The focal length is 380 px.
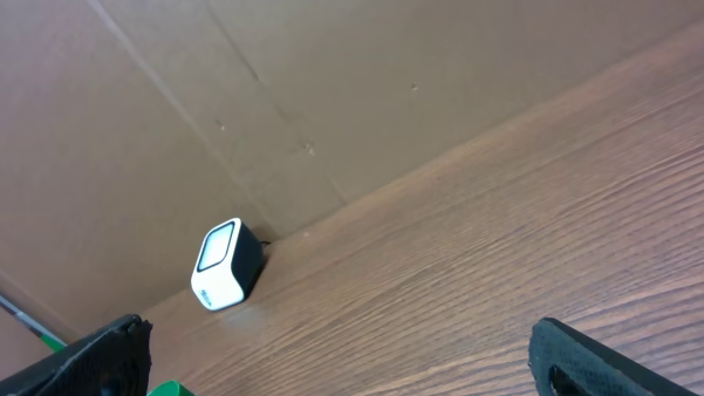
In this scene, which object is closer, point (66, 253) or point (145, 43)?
point (145, 43)

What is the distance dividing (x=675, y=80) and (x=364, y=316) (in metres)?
0.436

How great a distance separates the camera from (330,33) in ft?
1.772

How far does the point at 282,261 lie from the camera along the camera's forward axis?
0.618 meters

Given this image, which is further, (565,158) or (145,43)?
(145,43)

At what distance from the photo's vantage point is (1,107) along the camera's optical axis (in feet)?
2.094

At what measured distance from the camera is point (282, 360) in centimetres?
41.4

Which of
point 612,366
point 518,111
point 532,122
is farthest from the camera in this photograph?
point 518,111

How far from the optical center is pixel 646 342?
0.232m

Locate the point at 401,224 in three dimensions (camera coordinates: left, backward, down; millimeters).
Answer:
(-65, -507, 35)

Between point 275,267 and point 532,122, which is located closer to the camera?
point 532,122

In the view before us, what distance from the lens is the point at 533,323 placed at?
0.930 feet

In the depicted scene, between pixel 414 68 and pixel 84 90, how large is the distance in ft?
1.740

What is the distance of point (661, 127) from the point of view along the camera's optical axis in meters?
0.378

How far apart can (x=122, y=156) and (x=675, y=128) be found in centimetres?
77.8

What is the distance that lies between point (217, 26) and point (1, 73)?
1.254 feet

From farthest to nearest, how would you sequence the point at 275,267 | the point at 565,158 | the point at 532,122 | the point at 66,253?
the point at 66,253 > the point at 275,267 > the point at 532,122 > the point at 565,158

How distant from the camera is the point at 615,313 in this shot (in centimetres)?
25.6

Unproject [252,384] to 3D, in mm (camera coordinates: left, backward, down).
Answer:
(108, -408, 202)

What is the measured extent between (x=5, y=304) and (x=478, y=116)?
44.32 inches

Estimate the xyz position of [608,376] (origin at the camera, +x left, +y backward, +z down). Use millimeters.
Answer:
(-46, -68, 32)

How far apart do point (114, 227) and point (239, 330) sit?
411 mm

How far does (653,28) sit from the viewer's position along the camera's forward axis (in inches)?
19.96
